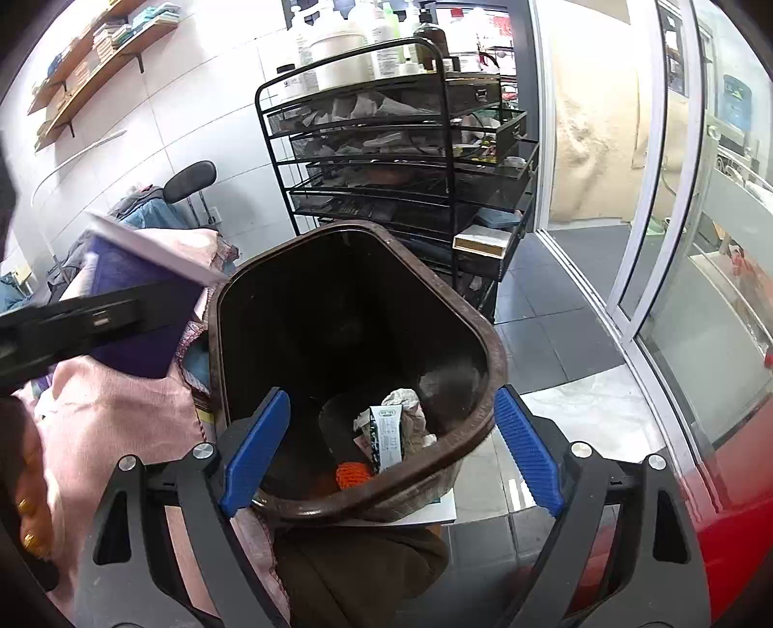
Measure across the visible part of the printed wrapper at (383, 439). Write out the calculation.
Actual size ≈ 4.0 cm
Endpoints: (371, 439), (401, 439)
Size in the image = 401 - 371 = 30 px
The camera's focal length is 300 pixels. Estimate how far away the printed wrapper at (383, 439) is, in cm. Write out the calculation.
Depth = focal length · actual size / size in the image = 300 · 4.0 / 30 = 40.0 cm
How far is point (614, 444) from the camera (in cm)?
62.3
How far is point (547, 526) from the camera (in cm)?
52.2
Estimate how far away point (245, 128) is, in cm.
98.3
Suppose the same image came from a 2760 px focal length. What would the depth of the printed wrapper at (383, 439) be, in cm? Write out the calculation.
Depth = focal length · actual size / size in the image = 2760 · 4.0 / 30 = 368.0 cm
